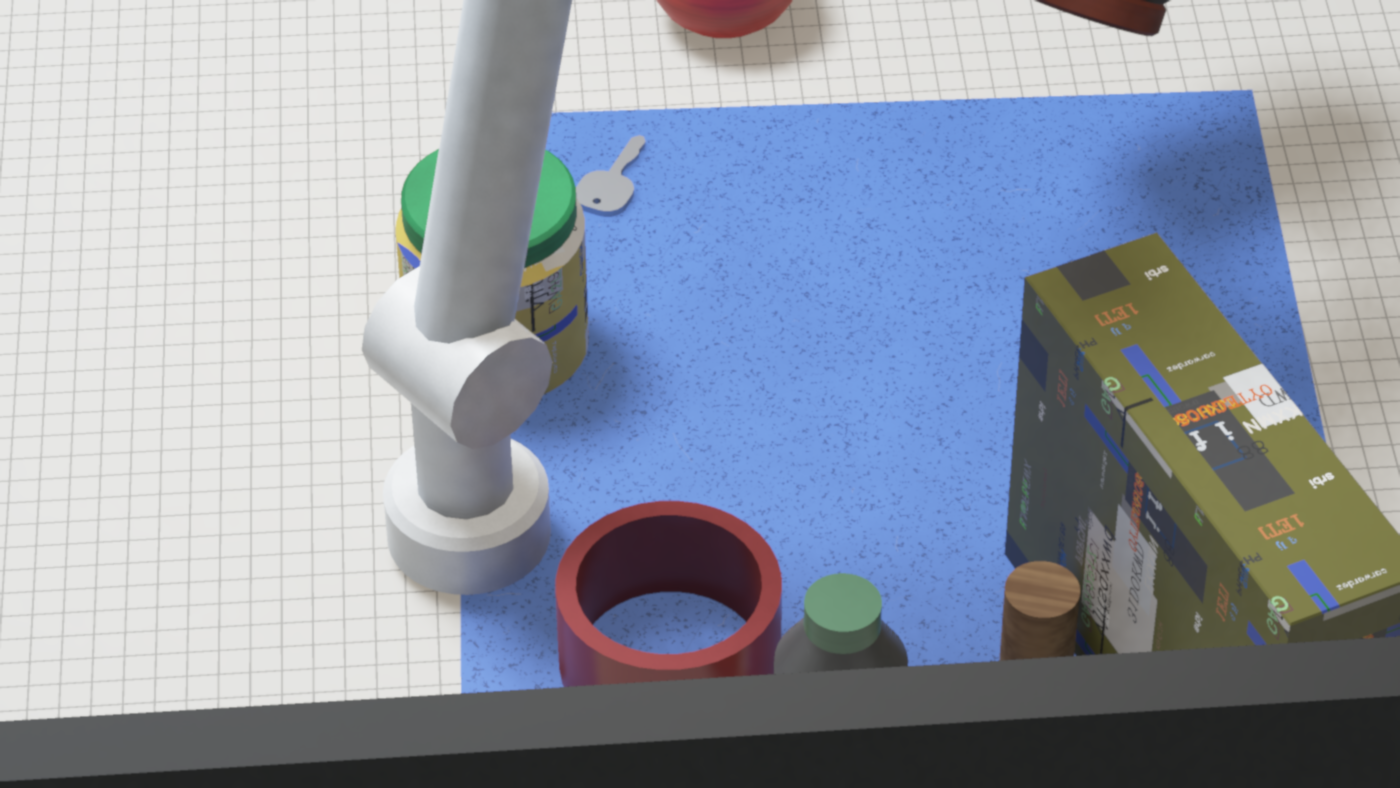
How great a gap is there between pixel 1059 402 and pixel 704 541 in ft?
0.55

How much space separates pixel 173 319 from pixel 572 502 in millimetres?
215

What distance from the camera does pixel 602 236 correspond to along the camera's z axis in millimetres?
1860

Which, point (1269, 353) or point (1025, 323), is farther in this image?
point (1269, 353)

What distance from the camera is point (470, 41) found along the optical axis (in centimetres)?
154.6

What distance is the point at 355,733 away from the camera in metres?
1.04

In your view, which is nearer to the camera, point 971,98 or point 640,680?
point 640,680

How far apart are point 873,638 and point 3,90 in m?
0.60

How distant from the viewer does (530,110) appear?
1559 millimetres

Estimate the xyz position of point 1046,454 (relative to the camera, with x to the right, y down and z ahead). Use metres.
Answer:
(0.141, 0.025, 1.640)

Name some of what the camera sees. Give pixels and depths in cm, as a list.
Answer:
- key (610,184): 187.9 cm

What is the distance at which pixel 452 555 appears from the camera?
1684 millimetres

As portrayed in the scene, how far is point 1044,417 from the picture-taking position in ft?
5.35

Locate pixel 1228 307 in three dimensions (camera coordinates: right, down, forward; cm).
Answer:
(23.9, -3.9, 182.5)

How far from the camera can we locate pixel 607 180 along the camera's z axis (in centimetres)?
188.1

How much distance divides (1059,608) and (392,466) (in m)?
0.29

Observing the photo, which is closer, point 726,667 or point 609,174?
point 726,667

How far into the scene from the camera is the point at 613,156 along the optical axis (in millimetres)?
1898
